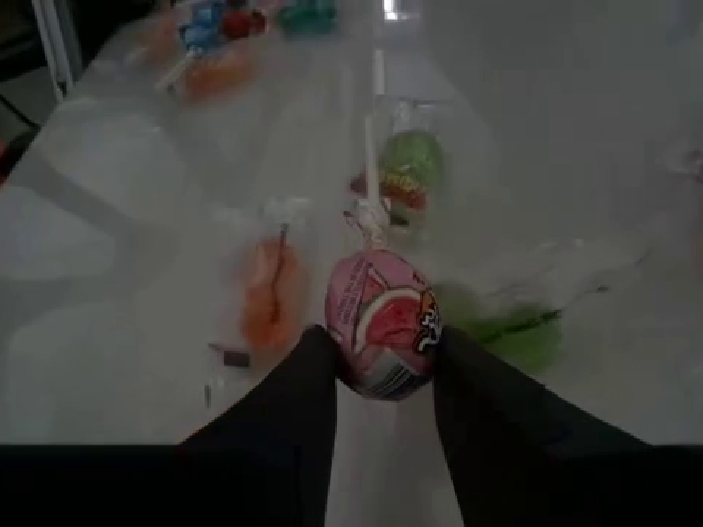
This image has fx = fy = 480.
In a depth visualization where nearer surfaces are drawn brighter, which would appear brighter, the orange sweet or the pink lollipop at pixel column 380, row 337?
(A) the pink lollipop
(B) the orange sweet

(A) the pink lollipop

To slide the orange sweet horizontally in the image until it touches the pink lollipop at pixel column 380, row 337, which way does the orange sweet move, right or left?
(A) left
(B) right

(B) right

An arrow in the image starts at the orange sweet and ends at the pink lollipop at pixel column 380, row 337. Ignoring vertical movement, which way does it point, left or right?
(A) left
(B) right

(B) right

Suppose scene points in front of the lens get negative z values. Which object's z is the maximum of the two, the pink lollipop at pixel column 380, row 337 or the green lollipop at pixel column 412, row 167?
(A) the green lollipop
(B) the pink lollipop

(B) the pink lollipop

